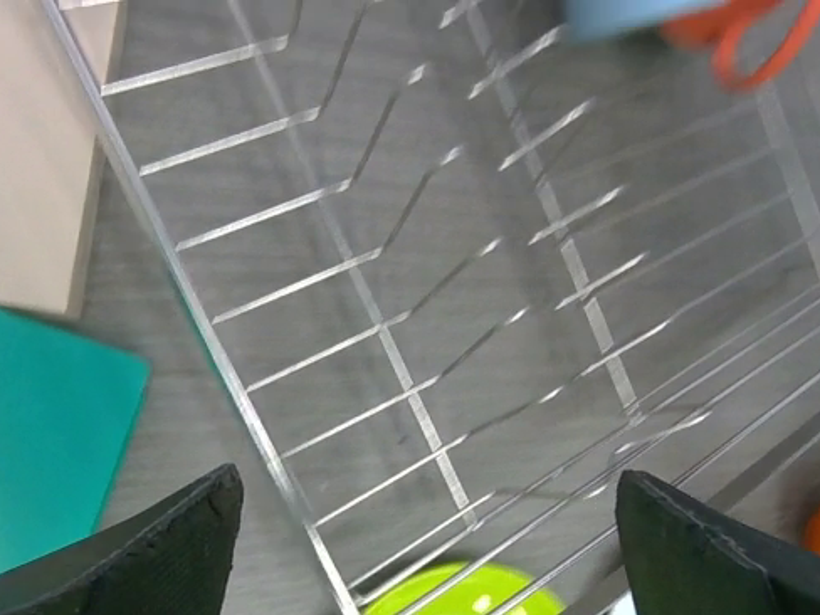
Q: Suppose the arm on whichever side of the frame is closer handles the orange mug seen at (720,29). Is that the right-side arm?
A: yes
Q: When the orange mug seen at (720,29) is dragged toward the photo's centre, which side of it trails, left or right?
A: right
